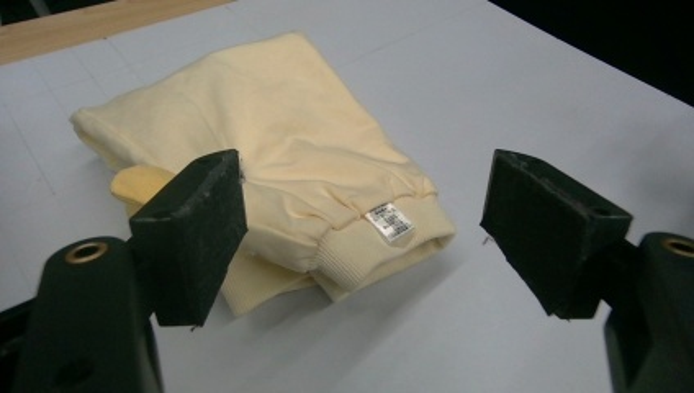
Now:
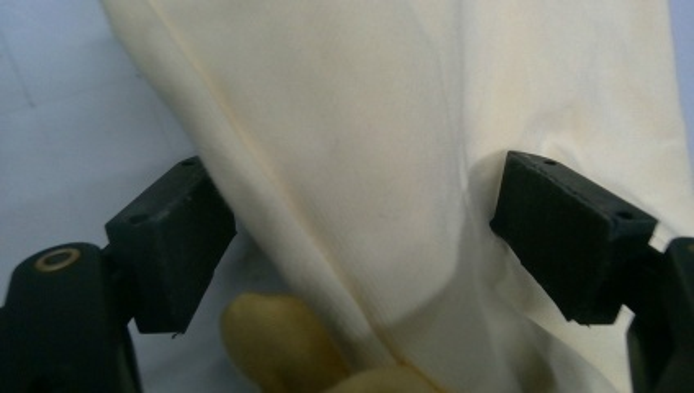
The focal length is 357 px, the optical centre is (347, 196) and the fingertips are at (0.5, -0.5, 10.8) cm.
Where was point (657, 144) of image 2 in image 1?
[360, 128]
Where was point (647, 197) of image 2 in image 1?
[360, 150]
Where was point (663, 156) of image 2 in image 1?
[365, 131]
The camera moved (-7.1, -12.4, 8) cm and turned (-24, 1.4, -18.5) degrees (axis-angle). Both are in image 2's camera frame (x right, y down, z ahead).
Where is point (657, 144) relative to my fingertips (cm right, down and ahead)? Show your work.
Match in image 1: (360, 128)
Lens distortion: small
Without the rotation = (360, 128) rotated by (24, -1.4, 18.5) degrees = (405, -40)
Shift in x = 405 - 657 = -252 px
Pixels from centre = 405 - 347 = 58 px
Depth = (focal length * move right - pixels from centre * move ahead) / shift = (357 * (-7.1) - 58 * 8) / (-252) = (-2534.7 - 464) / (-252) = -2998.7 / (-252) = 11.9 cm
Right of the camera ~ 10.5 cm
Down from the camera ~ -1.8 cm
From the fingertips = (right, down, depth) - fingertips = (10.5, -1.8, 11.9) - (0.5, -0.5, 10.8) = (10.0, -1.3, 1.1) cm
Between the fingers? no
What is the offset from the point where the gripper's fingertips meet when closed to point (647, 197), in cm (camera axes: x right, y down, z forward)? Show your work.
Match in image 1: (360, 150)
Lens distortion: small
Without the rotation = (360, 150) rotated by (24, -1.4, 18.5) degrees = (395, -12)
Shift in x = 395 - 647 = -252 px
Pixels from centre = 395 - 347 = 48 px
Depth = (focal length * move right - pixels from centre * move ahead) / shift = (357 * (-7.1) - 48 * 8) / (-252) = (-2534.7 - 384) / (-252) = -2918.7 / (-252) = 11.6 cm
Right of the camera = (x - centre x) * depth / focal length = (647 - 347) * 11.6 / 357 = 9.7 cm
Down from the camera = (y - centre y) * depth / focal length = (197 - 196) * 11.6 / 357 = 0.0 cm
From the fingertips = (right, down, depth) - fingertips = (9.7, 0.0, 11.6) - (0.5, -0.5, 10.8) = (9.2, 0.5, 0.8) cm
Between the fingers? no
